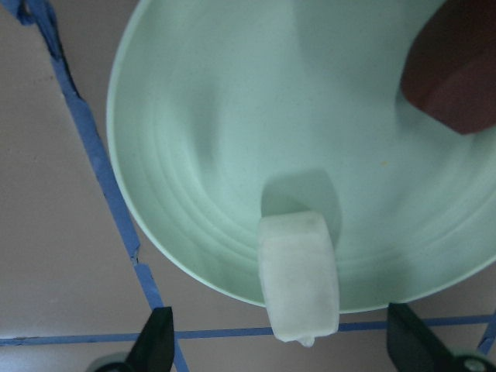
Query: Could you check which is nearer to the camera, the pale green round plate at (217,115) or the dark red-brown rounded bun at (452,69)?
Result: the dark red-brown rounded bun
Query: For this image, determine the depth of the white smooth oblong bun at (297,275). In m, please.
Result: 0.168 meters
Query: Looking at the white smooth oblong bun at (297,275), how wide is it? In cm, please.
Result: 3.6 centimeters
